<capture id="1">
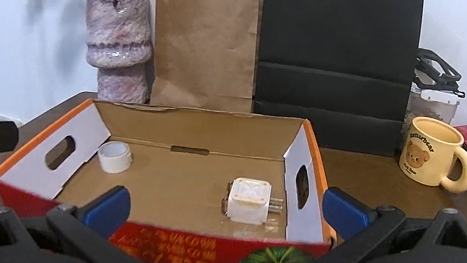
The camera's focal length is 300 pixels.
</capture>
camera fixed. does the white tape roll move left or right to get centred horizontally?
right
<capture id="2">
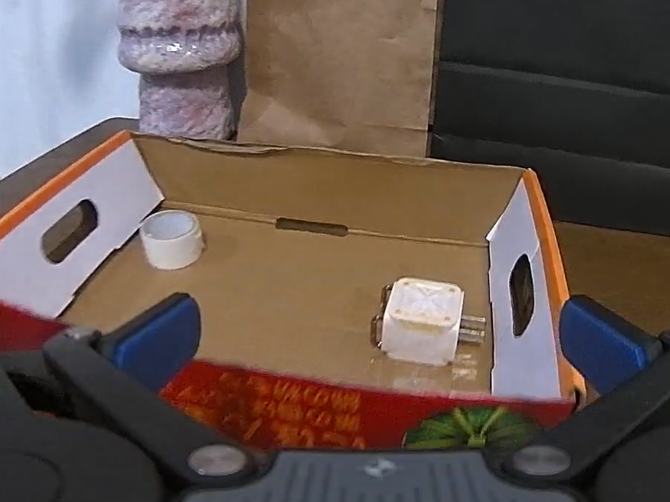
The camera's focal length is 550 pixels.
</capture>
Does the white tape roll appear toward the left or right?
left
